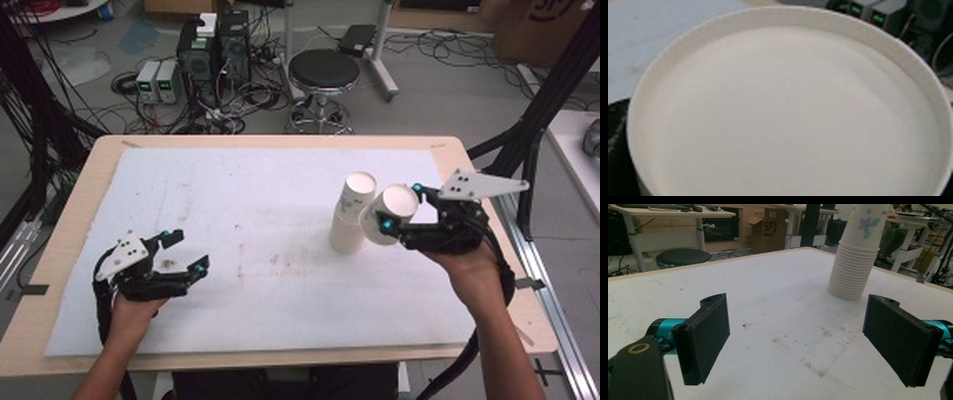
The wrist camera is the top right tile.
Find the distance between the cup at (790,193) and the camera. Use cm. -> 7.6
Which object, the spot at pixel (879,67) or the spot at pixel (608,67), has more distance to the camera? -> spot at pixel (608,67)
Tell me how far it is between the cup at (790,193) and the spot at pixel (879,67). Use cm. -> 3.6
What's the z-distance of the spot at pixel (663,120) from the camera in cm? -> 8.4
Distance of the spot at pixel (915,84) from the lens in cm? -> 9.3
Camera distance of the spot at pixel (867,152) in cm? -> 8.2
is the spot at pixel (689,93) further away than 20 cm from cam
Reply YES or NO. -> NO
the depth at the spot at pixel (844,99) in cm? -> 9.0
